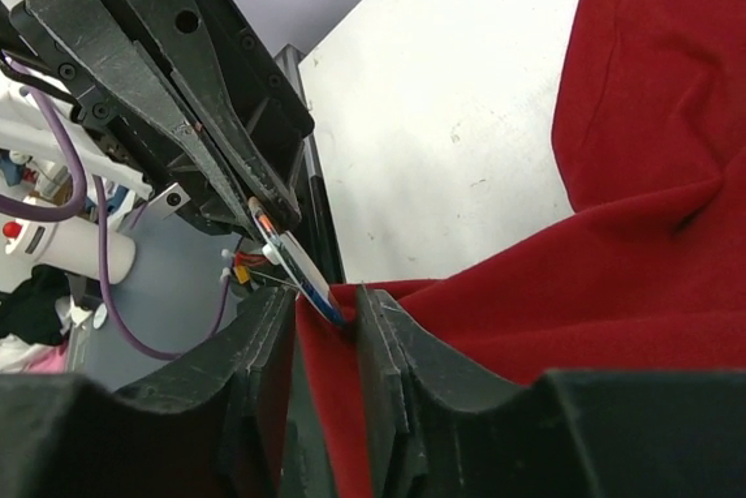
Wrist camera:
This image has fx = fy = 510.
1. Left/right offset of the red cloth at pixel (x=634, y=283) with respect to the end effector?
15.3cm to the right, roughly.
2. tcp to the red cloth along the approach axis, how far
About 5.3cm along the axis.
